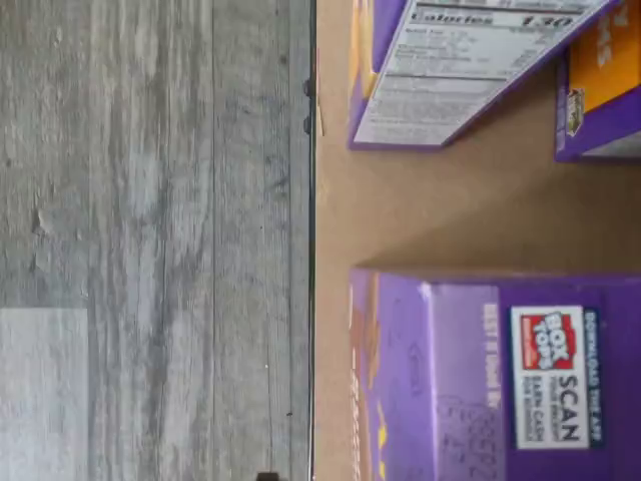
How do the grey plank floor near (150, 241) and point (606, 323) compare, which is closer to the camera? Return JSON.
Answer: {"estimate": "point (606, 323)"}
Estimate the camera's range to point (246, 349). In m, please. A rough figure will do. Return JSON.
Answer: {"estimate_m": 0.38}
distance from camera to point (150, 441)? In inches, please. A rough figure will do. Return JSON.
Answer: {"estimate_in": 15}
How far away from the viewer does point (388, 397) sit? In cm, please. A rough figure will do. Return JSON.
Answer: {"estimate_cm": 16}
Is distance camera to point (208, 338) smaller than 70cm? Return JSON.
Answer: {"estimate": true}
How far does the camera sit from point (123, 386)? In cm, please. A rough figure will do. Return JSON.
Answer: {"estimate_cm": 37}
